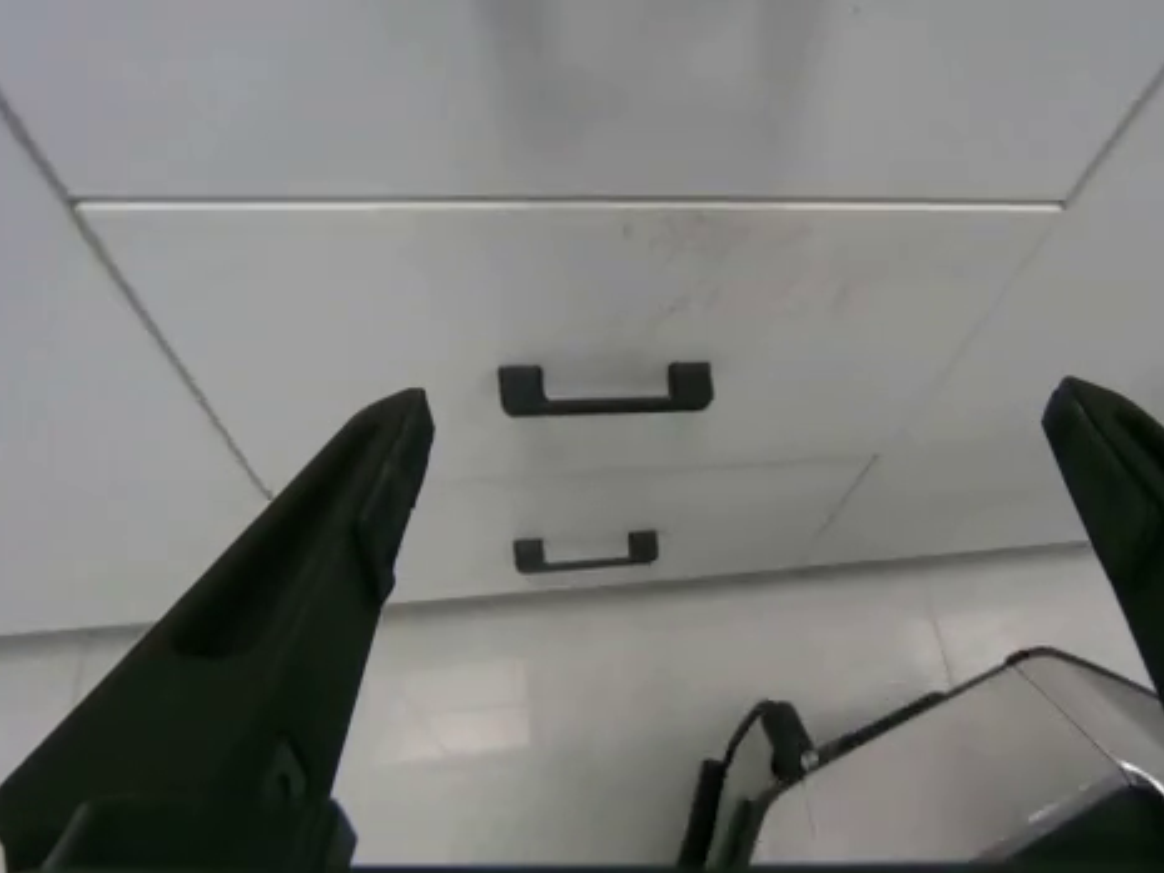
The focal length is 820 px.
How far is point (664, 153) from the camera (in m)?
0.282
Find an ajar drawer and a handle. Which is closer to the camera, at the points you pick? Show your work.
Ajar drawer: pixel (183, 98), depth: about 23.2 cm
Handle: pixel (524, 398), depth: about 37.0 cm
Depths: 23.2 < 37.0
Answer: ajar drawer
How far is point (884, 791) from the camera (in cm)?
51.3
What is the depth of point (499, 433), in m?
0.411
